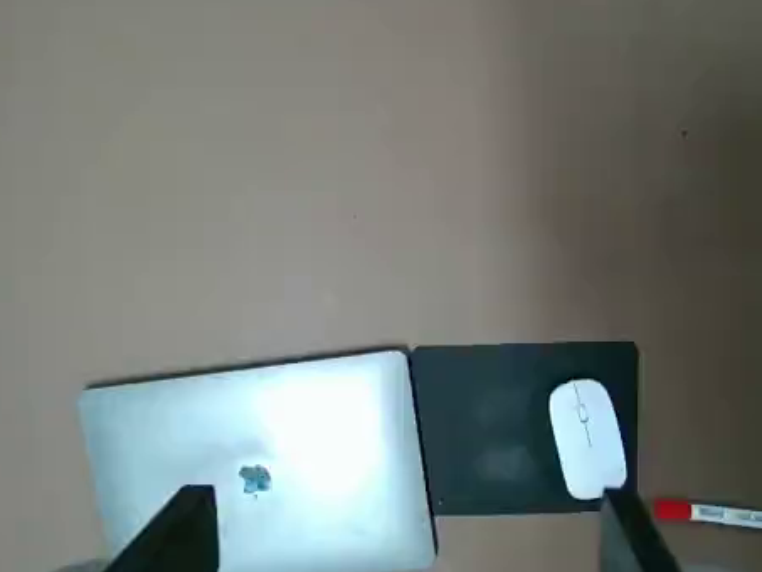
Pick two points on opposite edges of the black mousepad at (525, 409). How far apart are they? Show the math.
True span ≈ 15.9 cm
Opposite edges: (524, 345), (529, 512)
Apparent span = √((529 − 524)² + (512 − 345)²) = 167 px
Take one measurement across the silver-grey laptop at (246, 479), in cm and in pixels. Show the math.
True span ≈ 30.2 cm
Opposite edges: (99, 498), (421, 458)
Apparent span = √((421 − 99)² + (498 − 458)²) = 324 px
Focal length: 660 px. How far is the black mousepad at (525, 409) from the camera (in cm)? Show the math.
Distance = focal length × true span / apparent span = 660 × 15.9 / 167 = 62.8 cm
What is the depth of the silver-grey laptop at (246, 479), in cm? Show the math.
Distance = focal length × true span / apparent span = 660 × 30.2 / 324 = 61.5 cm
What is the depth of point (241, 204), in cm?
58.1
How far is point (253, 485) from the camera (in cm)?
60.0
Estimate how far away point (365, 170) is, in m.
0.579
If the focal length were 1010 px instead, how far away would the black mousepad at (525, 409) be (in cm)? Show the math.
Distance = focal length × true span / apparent span = 1010 × 15.9 / 167 = 96.2 cm
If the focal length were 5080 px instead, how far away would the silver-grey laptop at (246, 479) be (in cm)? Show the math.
Distance = focal length × true span / apparent span = 5080 × 30.2 / 324 = 473.5 cm
